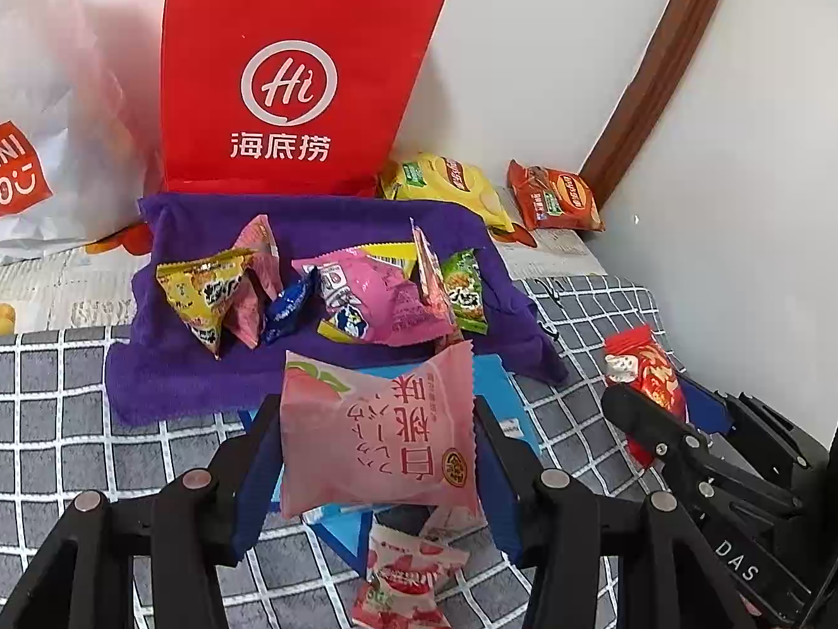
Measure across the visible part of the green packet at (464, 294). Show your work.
True span ≈ 7.5 cm
Opposite edges: (457, 252), (471, 333)
Span in the image = sqrt((471 - 457)^2 + (333 - 252)^2) = 82 px
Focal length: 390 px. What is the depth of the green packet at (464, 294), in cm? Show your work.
Distance = focal length * true span / span in the image = 390 * 7.5 / 82 = 35.7 cm
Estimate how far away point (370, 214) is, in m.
0.416
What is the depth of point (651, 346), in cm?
14.8
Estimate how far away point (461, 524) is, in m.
0.225
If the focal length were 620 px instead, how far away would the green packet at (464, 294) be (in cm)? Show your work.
Distance = focal length * true span / span in the image = 620 * 7.5 / 82 = 56.7 cm
